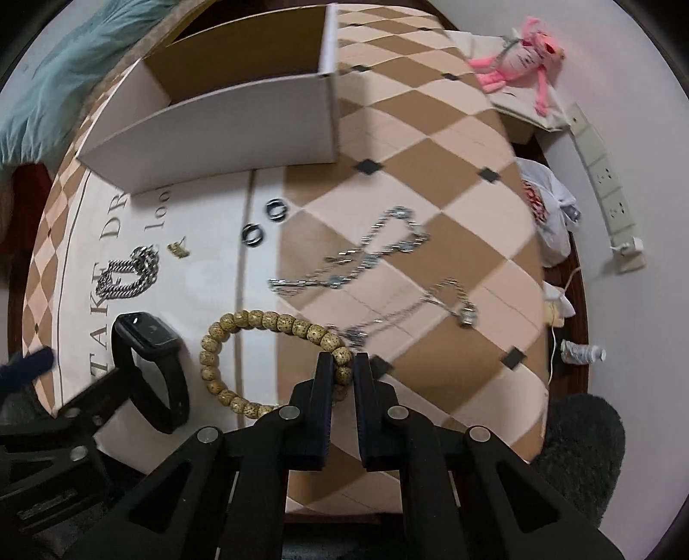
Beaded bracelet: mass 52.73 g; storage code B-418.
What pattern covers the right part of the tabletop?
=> It has a pattern of brown and cream diamonds with small dark diamonds between some of them.
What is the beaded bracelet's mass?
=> The beaded bracelet's mass is 52.73 g.
Camera distance of the diamond-patterned tablecloth at (430, 142) (millimetres)?
=> 156
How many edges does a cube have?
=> A cube has 12 edges.
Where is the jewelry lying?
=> On a patterned tabletop indoors
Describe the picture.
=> A black gripper reaches over a patterned table holding a beaded bracelet, silver chains, two rings, a black wristband and an open white box.
